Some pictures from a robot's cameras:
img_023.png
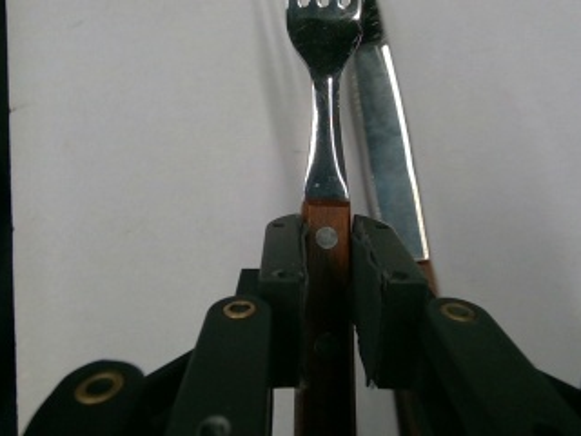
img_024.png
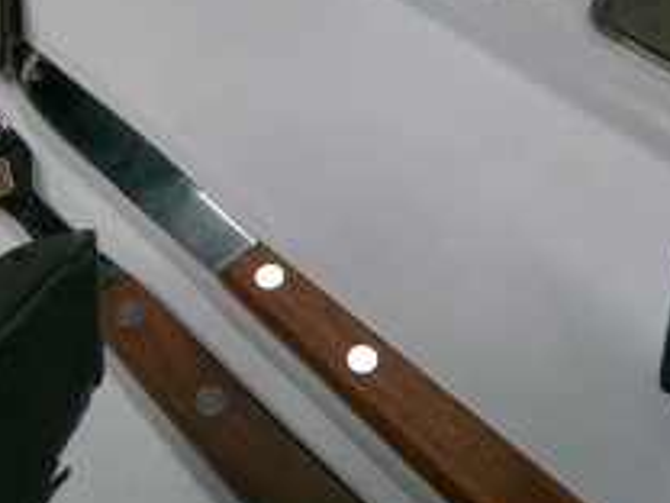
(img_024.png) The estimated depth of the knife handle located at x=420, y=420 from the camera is 5.1 inches.
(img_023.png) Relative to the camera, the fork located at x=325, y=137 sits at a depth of 3.7 inches.
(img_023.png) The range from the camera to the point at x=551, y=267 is 4.9 inches.
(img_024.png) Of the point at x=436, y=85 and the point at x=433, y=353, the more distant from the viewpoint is the point at x=436, y=85.
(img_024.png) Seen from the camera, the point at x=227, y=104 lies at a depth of 7.4 inches.
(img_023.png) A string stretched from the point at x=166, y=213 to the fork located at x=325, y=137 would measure 2.7 inches.
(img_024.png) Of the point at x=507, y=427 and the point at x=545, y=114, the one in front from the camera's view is the point at x=507, y=427.
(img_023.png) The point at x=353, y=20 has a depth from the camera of 3.7 inches.
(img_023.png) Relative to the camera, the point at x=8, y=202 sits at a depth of 5.7 inches.
